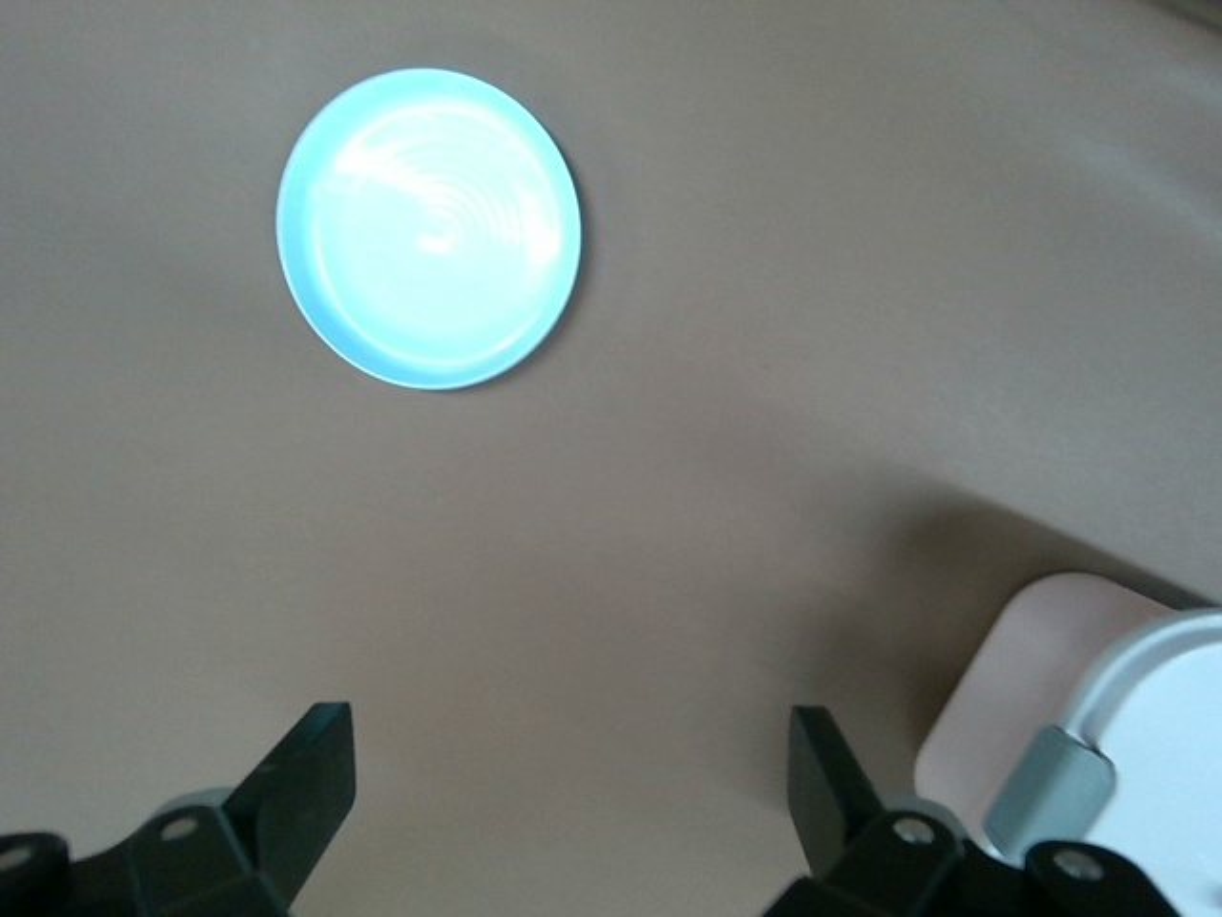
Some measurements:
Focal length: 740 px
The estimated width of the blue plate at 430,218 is 18.4 cm.
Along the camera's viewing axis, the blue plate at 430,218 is 45.1 cm out.
